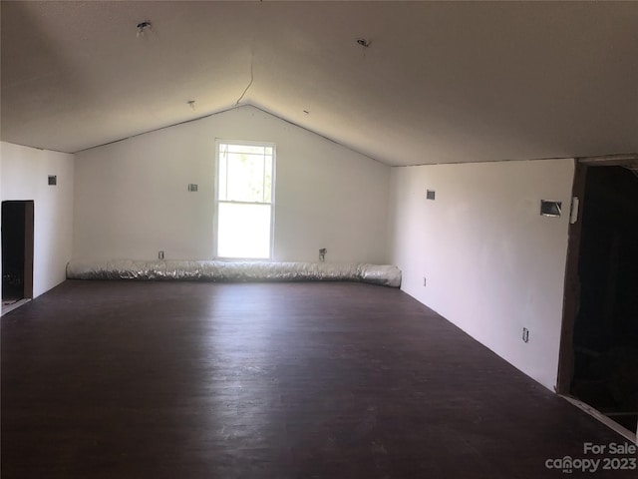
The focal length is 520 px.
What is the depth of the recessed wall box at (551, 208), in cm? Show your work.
Edge pixels: (540, 208), (561, 208)
Physical size ≈ 16.5 cm
Size in pixels = 561 - 540 = 21 px
Distance = focal length × physical size / size in pixels = 520 × 16.5 / 21 = 408.6 cm
